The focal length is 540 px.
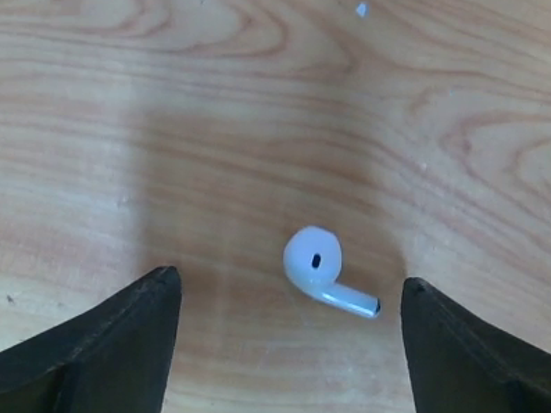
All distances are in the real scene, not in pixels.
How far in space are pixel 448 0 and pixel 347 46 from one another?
2.8cm

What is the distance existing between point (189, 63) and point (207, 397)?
9.6cm

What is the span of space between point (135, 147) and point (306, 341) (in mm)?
73

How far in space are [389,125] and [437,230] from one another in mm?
33

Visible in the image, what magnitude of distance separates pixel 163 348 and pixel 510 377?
8.3 cm

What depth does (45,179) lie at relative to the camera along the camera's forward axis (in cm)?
14.5

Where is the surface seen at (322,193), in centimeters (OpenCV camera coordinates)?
(1.3, -0.4, 14.7)

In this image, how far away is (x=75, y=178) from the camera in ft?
0.476

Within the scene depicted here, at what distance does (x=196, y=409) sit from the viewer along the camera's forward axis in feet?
0.531

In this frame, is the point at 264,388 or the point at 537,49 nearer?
the point at 537,49

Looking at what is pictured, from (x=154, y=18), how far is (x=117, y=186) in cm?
4.4

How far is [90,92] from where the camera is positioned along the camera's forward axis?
0.140m

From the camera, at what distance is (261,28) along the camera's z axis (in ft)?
0.450

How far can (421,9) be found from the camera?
0.137 metres

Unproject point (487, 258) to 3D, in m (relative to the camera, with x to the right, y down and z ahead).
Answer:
(0.061, 0.015, 0.153)

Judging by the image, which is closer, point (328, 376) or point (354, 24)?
point (354, 24)

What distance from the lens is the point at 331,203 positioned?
0.148 meters

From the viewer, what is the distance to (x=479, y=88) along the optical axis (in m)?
0.142

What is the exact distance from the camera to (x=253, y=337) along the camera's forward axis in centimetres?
15.7

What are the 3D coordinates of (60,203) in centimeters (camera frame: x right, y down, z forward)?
(-5.8, -0.1, 14.6)
